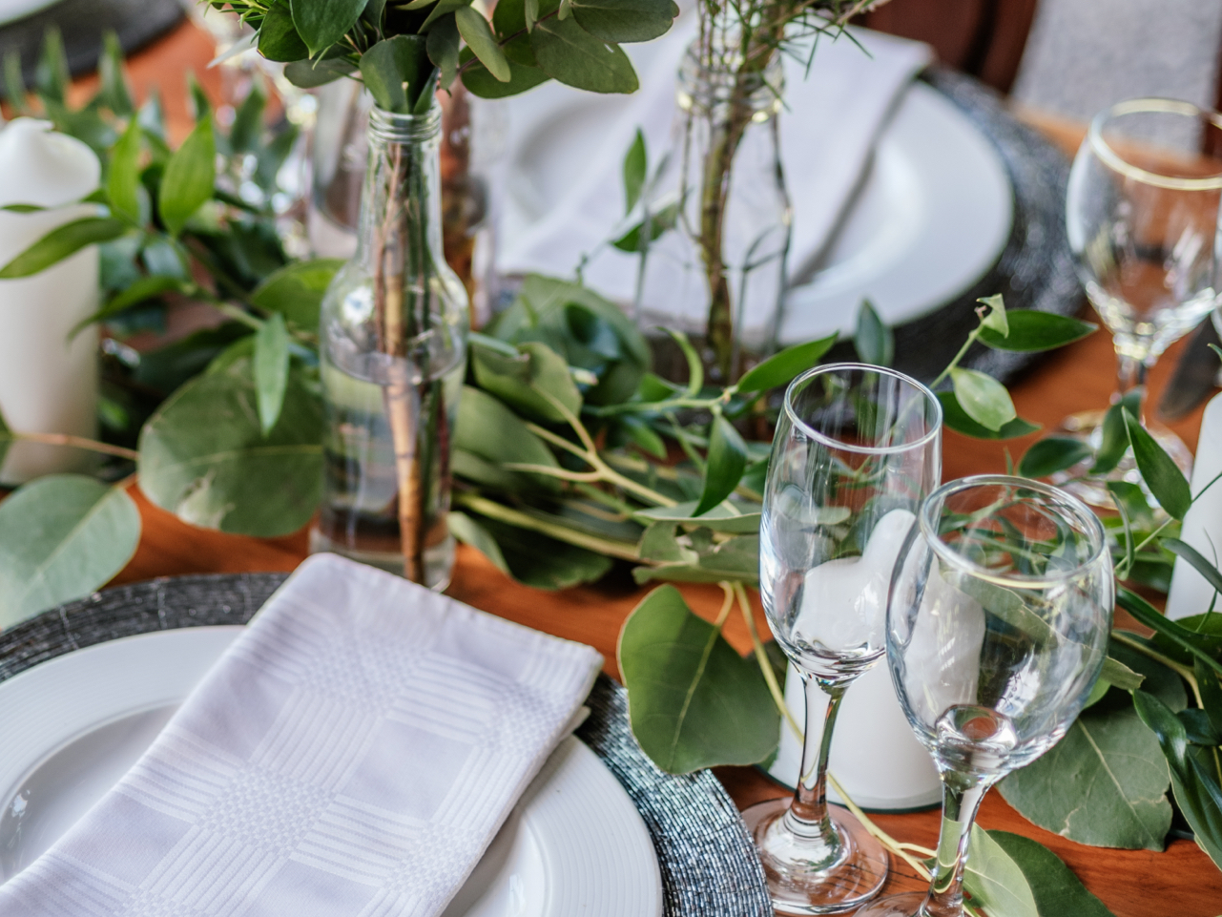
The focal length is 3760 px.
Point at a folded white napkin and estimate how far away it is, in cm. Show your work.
Position in the image: (604, 129)
Edges: (500, 214), (927, 63)
Span in pixels = sqrt((927 - 500)**2 + (214 - 63)**2) = 453 px
Actual span ~ 22.6 cm
Distance = focal length * actual span / span in pixels = 3760 * 22.6 / 453 = 187.6 cm
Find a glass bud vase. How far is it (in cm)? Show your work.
Position in the image: (395, 365)
Edges: (385, 568), (404, 117)
Span in pixels = sqrt((404 - 385)**2 + (568 - 117)**2) = 451 px
Actual span ~ 17.8 cm
Distance = focal length * actual span / span in pixels = 3760 * 17.8 / 451 = 148.4 cm
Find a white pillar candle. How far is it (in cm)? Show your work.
Position in the image: (36, 304)
Edges: (8, 127), (41, 468)
Span in pixels = sqrt((41 - 8)**2 + (468 - 127)**2) = 343 px
Actual span ~ 14.4 cm
Distance = focal length * actual span / span in pixels = 3760 * 14.4 / 343 = 157.9 cm
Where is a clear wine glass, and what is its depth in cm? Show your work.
Position in the image: (834, 598)
Edges: (805, 912), (857, 368)
Span in pixels = sqrt((857 - 805)**2 + (912 - 368)**2) = 546 px
Actual span ~ 19.7 cm
Distance = focal length * actual span / span in pixels = 3760 * 19.7 / 546 = 135.7 cm
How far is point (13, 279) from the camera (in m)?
1.56
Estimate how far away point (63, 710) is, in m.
1.44
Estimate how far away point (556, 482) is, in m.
1.57
